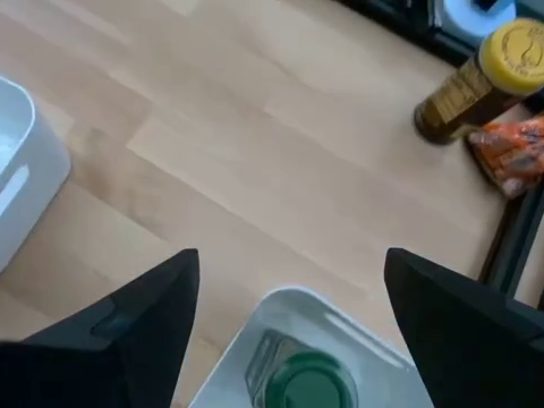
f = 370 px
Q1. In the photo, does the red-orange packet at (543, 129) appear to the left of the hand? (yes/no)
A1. No

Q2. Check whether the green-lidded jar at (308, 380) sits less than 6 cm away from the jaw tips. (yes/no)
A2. No

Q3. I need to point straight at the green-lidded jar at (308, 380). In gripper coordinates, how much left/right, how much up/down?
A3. 1.5 cm to the right, 10.0 cm down

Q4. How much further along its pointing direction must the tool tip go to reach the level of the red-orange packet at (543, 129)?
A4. 22.3 cm

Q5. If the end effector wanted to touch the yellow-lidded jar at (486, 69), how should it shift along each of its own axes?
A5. 14.4 cm to the right, 5.2 cm up, 16.8 cm forward

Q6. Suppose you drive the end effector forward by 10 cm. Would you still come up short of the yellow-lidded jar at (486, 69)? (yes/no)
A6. Yes

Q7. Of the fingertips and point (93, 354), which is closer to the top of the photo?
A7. The fingertips

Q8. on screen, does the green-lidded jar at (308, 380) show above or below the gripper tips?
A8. Below

